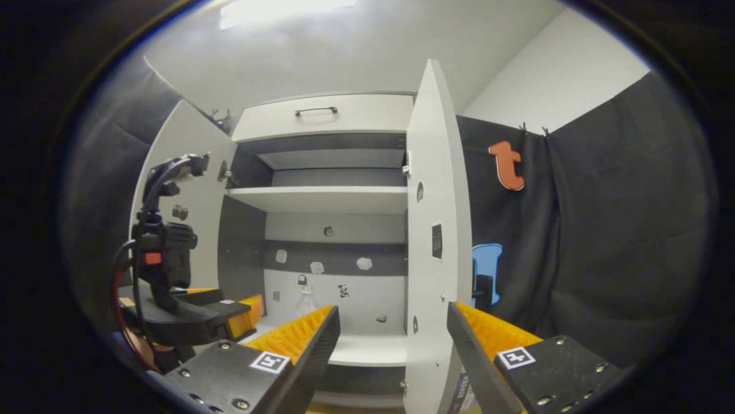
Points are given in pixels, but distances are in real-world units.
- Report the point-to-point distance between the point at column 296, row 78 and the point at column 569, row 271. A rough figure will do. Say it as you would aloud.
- two hundred seventy centimetres
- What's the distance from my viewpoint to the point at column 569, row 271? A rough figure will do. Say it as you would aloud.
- sixty-five centimetres
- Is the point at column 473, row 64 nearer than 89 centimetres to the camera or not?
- no
